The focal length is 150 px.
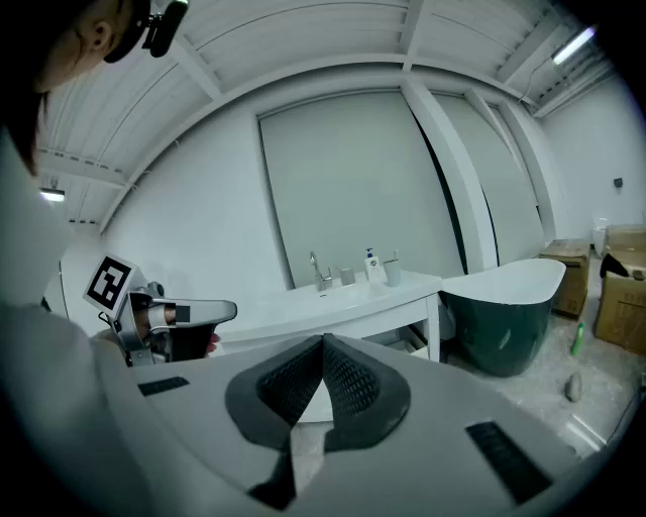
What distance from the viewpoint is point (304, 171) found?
112.8 centimetres

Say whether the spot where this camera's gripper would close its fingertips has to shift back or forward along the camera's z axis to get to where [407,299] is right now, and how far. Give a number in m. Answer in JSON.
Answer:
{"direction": "forward", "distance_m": 0.398}

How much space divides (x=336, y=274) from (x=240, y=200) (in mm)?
908

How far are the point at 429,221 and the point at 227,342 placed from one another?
1509 mm

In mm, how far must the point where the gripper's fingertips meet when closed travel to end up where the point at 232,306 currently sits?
124

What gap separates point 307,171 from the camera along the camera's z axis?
1.126m

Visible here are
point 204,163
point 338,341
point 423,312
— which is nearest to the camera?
point 338,341

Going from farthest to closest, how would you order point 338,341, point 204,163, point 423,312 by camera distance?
1. point 204,163
2. point 423,312
3. point 338,341

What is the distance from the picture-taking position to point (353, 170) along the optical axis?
109.9cm

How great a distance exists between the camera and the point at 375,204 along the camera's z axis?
3.594 feet

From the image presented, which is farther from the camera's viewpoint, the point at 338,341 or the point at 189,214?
the point at 189,214

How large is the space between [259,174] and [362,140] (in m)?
0.891

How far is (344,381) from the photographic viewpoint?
0.072 meters

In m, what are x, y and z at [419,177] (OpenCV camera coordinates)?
(0.791, -0.679, 1.059)

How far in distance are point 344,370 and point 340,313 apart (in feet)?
1.487

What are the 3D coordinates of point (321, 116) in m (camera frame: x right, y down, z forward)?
(-0.025, -1.308, 1.101)

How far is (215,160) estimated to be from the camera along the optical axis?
1.017 metres

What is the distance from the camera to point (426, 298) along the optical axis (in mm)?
506

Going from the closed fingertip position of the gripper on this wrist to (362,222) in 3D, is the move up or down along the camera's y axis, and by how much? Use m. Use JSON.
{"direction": "up", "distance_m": 0.324}

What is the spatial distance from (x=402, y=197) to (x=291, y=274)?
1060 mm

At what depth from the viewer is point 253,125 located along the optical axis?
3.424 ft

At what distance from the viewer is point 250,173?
1004 millimetres

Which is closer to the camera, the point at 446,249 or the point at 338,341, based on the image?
the point at 338,341

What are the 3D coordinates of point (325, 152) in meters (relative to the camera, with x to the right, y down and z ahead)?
(0.011, -0.873, 1.110)

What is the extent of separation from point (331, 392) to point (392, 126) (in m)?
1.723

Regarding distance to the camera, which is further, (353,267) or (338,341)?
(353,267)

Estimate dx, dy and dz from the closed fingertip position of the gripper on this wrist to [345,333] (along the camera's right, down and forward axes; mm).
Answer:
(85, 220, 412)
